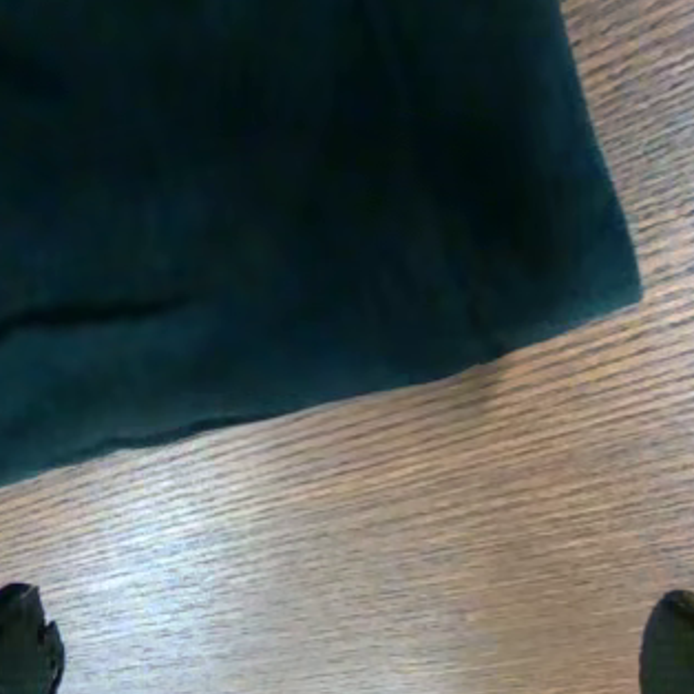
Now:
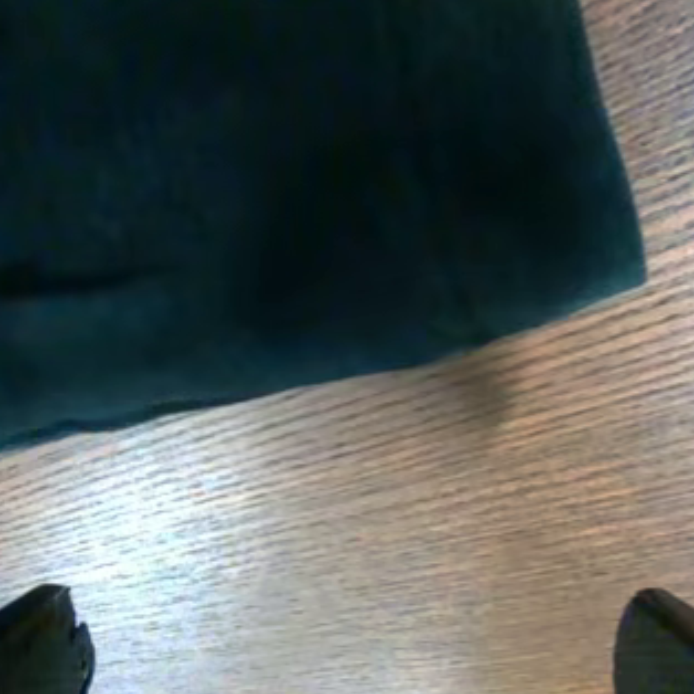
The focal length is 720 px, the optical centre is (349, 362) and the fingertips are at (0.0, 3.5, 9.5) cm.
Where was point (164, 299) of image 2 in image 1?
[206, 323]
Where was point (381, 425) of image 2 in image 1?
[382, 445]
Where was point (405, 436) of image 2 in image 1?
[404, 455]
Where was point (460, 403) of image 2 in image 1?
[454, 425]
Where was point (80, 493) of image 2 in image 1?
[100, 507]
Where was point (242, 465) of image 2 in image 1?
[252, 480]
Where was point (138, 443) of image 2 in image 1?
[156, 460]
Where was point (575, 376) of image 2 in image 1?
[557, 402]
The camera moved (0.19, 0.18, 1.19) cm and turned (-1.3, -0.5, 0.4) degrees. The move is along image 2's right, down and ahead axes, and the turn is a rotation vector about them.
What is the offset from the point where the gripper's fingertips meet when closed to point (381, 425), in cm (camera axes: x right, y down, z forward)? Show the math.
In image 1: (382, 445)
Lens distortion: small
Without the rotation = (382, 445) rotated by (1.3, 0.5, -0.4) degrees = (389, 428)
Shift in x = 389 − 381 = 8 px, too small to triangulate
Estimated depth ≈ 12.4 cm
Right of the camera = (x − centre x) × depth / focal length = (381 − 349) × 12.4 / 720 = 0.6 cm
Down from the camera = (y − centre y) × depth / focal length = (425 − 362) × 12.4 / 720 = 1.1 cm
From the fingertips = (right, down, depth) − fingertips = (0.6, 1.1, 12.4) − (0.0, 3.5, 9.5) = (0.6, -2.4, 2.9) cm
Between the fingers? no
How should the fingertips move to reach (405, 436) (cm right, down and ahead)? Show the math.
In image 1: (404, 455)
Lens distortion: small
Without the rotation = (404, 455) rotated by (1.3, 0.5, -0.4) degrees = (411, 438)
Shift in x = 411 − 405 = 6 px, too small to triangulate
Estimated depth ≈ 12.4 cm
Right of the camera = (x − centre x) × depth / focal length = (405 − 349) × 12.4 / 720 = 1.0 cm
Down from the camera = (y − centre y) × depth / focal length = (436 − 362) × 12.4 / 720 = 1.3 cm
From the fingertips = (right, down, depth) − fingertips = (1.0, 1.3, 12.4) − (0.0, 3.5, 9.5) = (1.0, -2.2, 2.9) cm
Between the fingers? no
